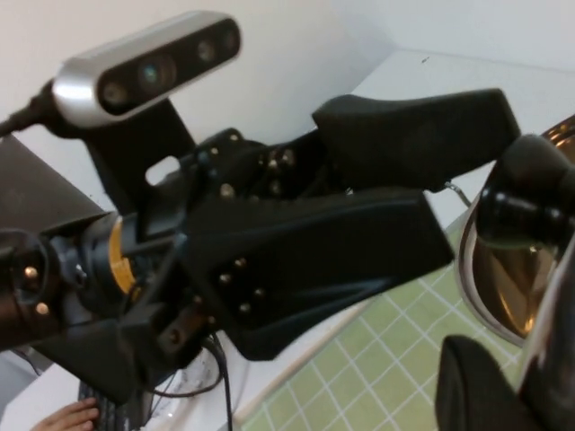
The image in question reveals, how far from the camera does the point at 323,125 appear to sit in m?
0.198

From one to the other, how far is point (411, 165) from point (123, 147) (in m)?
0.119

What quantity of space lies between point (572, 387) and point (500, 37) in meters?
0.804

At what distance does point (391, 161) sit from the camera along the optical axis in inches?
7.47

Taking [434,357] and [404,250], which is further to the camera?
[434,357]

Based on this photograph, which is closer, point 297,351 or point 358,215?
point 358,215

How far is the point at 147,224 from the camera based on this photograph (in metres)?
0.214

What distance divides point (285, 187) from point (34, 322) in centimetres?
15.0

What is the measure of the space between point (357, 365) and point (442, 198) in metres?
0.249

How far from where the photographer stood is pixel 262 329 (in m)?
0.162

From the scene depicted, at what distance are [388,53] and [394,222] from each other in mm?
1134

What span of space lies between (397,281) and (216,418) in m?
0.646

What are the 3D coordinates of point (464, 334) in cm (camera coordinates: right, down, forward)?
(17.8, 10.7, 54.5)

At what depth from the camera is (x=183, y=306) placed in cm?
17.9

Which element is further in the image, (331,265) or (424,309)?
(424,309)

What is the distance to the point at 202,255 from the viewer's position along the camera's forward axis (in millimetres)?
158

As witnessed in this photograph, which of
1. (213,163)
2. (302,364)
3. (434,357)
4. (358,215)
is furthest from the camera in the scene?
(302,364)

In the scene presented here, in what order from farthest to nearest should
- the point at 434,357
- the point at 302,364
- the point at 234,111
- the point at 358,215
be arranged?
the point at 234,111 > the point at 302,364 > the point at 434,357 > the point at 358,215

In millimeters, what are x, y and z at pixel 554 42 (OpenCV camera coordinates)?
(342, -235, 699)

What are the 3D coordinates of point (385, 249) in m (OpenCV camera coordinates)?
(0.025, 0.006, 0.137)

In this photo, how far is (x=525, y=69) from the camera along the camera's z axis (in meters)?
0.781

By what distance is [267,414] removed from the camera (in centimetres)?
67.2

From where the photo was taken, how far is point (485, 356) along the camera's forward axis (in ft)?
0.336
